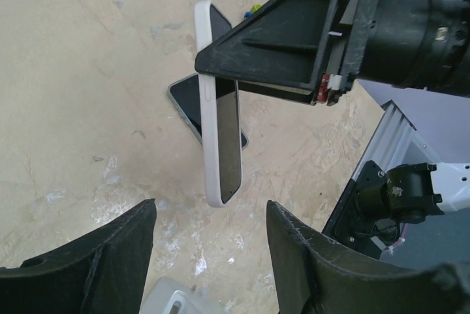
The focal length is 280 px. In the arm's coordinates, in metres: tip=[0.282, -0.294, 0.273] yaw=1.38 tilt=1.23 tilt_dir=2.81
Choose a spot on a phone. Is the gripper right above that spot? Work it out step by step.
Phone: pixel (218, 89)
Where the gripper would land: (144, 241)
Offset right in the image ≈ 0.010 m
Offset up in the image ≈ 0.085 m
Image right, in the arm's axes = (cos(yaw), sin(yaw)) = (cos(1.38), sin(1.38)) = (0.190, 0.982)
Image up, in the arm's axes = (-sin(yaw), cos(yaw)) = (-0.982, 0.190)
Move = offset right × image right + offset up × image up = 0.010 × (0.190, 0.982) + 0.085 × (-0.982, 0.190) = (-0.082, 0.026) m
Goal = tip + move = (0.282, -0.294) + (-0.082, 0.026) = (0.200, -0.268) m
Length of the move = √((-0.082)² + 0.026²) = 0.086 m
Lined up (within 0.02 m)? 0.086 ≥ 0.02, so no
